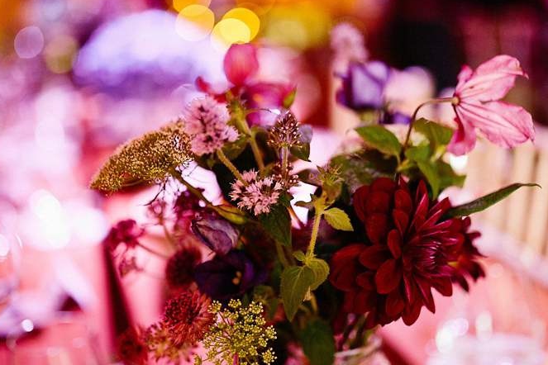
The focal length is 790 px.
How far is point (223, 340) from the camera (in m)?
0.497
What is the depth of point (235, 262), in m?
0.542
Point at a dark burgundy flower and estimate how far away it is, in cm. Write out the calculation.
Pixel: (402, 253)
Edges: (367, 326), (445, 199)
Apparent span = sqrt((445 - 367)^2 + (326 - 199)^2) = 149 px
Actual span ≈ 9.6 cm
Distance = focal length * actual span / apparent span = 790 * 9.6 / 149 = 50.9 cm
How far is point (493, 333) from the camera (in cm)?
87.6
